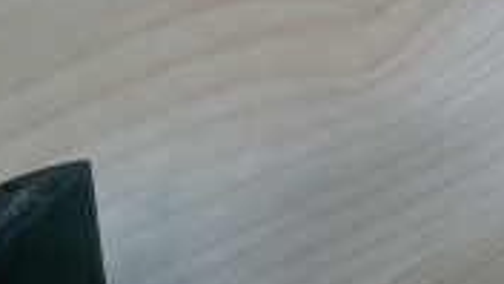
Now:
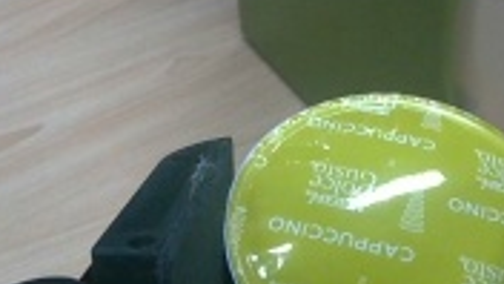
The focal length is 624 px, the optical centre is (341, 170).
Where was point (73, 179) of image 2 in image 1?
out of view
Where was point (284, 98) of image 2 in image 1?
out of view
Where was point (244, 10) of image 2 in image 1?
out of view
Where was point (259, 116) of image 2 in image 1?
out of view
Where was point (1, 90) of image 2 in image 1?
out of view
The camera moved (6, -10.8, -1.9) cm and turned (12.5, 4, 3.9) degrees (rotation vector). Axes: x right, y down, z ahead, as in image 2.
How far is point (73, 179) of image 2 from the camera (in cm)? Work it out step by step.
Same point in image 1: out of view, so can't triangulate
Depth by eye ≈ 26.3 cm
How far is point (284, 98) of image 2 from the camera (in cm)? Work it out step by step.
Same point in image 1: out of view, so can't triangulate
Depth by eye ≈ 29.8 cm
